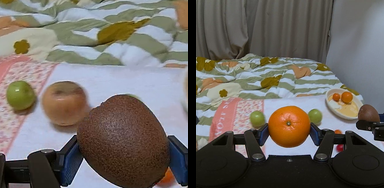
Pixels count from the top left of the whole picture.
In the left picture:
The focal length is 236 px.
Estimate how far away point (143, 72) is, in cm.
44.7
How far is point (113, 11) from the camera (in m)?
1.016
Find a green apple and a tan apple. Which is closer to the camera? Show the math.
Green apple: at (20, 94), depth ≈ 37.4 cm
Tan apple: at (64, 103), depth ≈ 32.9 cm
Comparison: 32.9 < 37.4
Answer: tan apple
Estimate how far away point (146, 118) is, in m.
0.124
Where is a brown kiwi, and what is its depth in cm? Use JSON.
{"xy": [123, 141], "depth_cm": 11.5}
